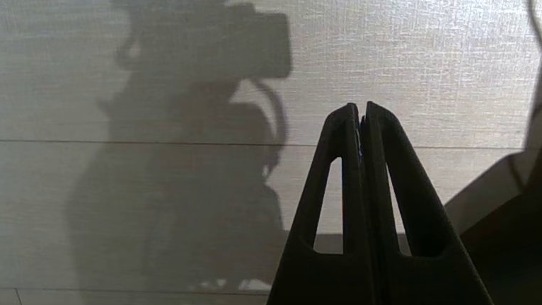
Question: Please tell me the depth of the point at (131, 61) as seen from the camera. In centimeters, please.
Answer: Estimated at 44.3 centimeters.

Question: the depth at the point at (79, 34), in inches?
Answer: Approximately 17.2 inches.

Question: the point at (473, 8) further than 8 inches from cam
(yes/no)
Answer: yes

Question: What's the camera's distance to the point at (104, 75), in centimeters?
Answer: The point at (104, 75) sits about 45.2 centimeters away.

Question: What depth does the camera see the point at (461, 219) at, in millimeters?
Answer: Roughly 473 millimeters from the viewpoint.

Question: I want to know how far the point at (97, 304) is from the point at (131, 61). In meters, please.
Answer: That's roughly 0.318 meters.

